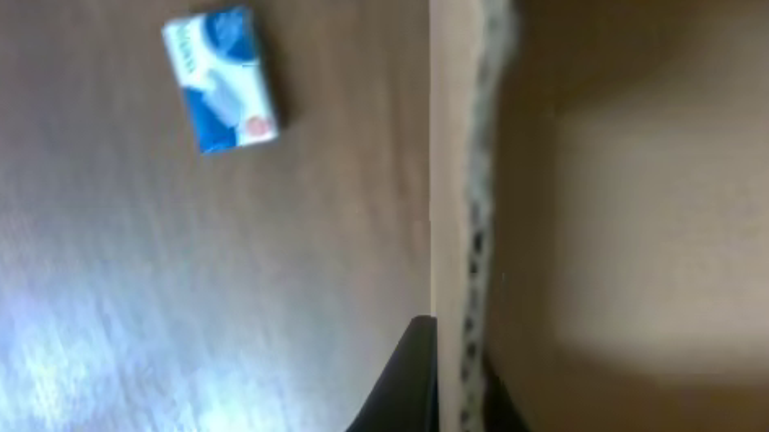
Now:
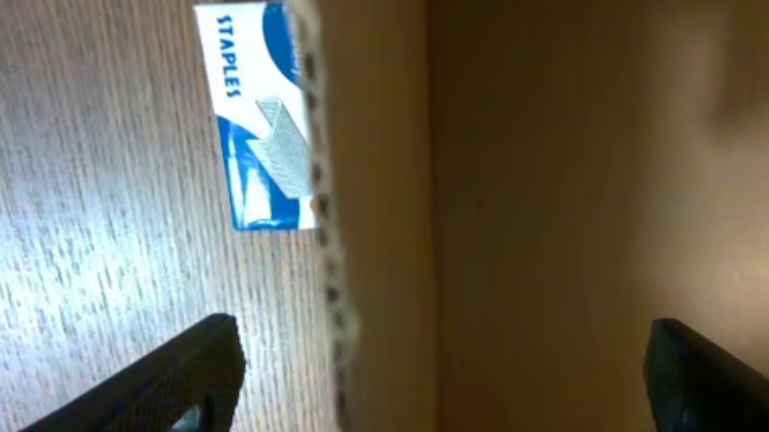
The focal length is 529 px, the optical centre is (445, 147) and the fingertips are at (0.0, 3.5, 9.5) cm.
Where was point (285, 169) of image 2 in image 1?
[224, 111]
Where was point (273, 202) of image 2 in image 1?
[217, 132]
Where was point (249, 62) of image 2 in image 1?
[199, 51]
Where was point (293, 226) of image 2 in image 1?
[232, 145]
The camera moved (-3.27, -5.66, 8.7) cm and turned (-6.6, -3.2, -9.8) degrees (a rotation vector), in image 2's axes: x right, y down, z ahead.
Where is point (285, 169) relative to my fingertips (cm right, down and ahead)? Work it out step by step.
Same point in image 1: (224, 111)
Lens distortion: small
Corrected for the turn = (224, 111) rotated by (6.6, 3.2, 9.8) degrees = (269, 16)
Parallax in y = 16 − 169 = -153 px
Pixels from centre = 16 − 147 = -131 px
Depth = (focal length × move down − pixels from centre × move ahead) / parallax = (529 × (-5.66) − (-131) × 8.7) / (-153) = (-2994.14 − (-1139.7)) / (-153) = -1854.44 / (-153) = 12.1 cm
Right of the camera = (x − centre x) × depth / focal length = (285 − 445) × 12.1 / 529 = -3.7 cm
Down from the camera = (y − centre y) × depth / focal length = (169 − 147) × 12.1 / 529 = 0.5 cm
Offset = (right, down, depth) − fingertips = (-3.7, 0.5, 12.1) − (0.0, 3.5, 9.5) = (-3.7, -3.0, 2.6) cm
Between the fingers? no
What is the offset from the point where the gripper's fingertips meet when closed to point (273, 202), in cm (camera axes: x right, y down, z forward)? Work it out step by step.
Same point in image 1: (217, 132)
Lens distortion: small
Corrected for the turn = (217, 132) rotated by (6.6, 3.2, 9.8) degrees = (259, 36)
Parallax in y = 36 − 202 = -166 px
Pixels from centre = 36 − 147 = -111 px
Depth = (focal length × move down − pixels from centre × move ahead) / parallax = (529 × (-5.66) − (-111) × 8.7) / (-166) = (-2994.14 − (-965.7)) / (-166) = -2028.44 / (-166) = 12.2 cm
Right of the camera = (x − centre x) × depth / focal length = (273 − 445) × 12.2 / 529 = -4.0 cm
Down from the camera = (y − centre y) × depth / focal length = (202 − 147) × 12.2 / 529 = 1.3 cm
Offset = (right, down, depth) − fingertips = (-4.0, 1.3, 12.2) − (0.0, 3.5, 9.5) = (-4.0, -2.2, 2.7) cm
Between the fingers? no
